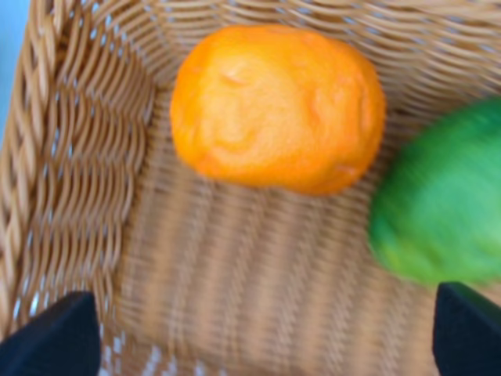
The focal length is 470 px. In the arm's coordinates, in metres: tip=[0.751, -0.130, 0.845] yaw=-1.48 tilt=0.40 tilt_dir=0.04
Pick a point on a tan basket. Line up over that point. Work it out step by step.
Tan basket: pixel (213, 277)
Going straight down, the gripper lands at: (253, 254)
Gap right in the picture: about -0.020 m
Gap up in the picture: about -0.012 m
Picture right, in the arm's axes = (cos(yaw), sin(yaw)) = (cos(-1.48), sin(-1.48)) = (0.091, -0.996)
Picture up, in the arm's axes = (-sin(yaw), cos(yaw)) = (0.996, 0.091)
Move = gap right * picture right + gap up * picture up = -0.020 * (0.091, -0.996) + (-0.012) * (0.996, 0.091) = (-0.014, 0.019) m
Target = tip + move = (0.751, -0.130) + (-0.014, 0.019) = (0.737, -0.111) m
Distance to move = sqrt((-0.014)^2 + 0.019^2) = 0.024 m
Lined up to begin with (within 0.02 m)? 0.024 >= 0.02, so no
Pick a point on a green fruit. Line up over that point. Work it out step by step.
Green fruit: pixel (435, 225)
Going straight down, the gripper lands at: (253, 254)
Gap right in the picture: about 0.065 m
Gap up in the picture: about 0.018 m
Picture right, in the arm's axes = (cos(yaw), sin(yaw)) = (cos(-1.48), sin(-1.48)) = (0.091, -0.996)
Picture up, in the arm's axes = (-sin(yaw), cos(yaw)) = (0.996, 0.091)
Move = gap right * picture right + gap up * picture up = 0.065 * (0.091, -0.996) + 0.018 * (0.996, 0.091) = (0.024, -0.063) m
Target = tip + move = (0.751, -0.130) + (0.024, -0.063) = (0.775, -0.193) m
Distance to move = sqrt(0.024^2 + (-0.063)^2) = 0.067 m
Lined up to begin with (within 0.02 m)? 0.067 >= 0.02, so no
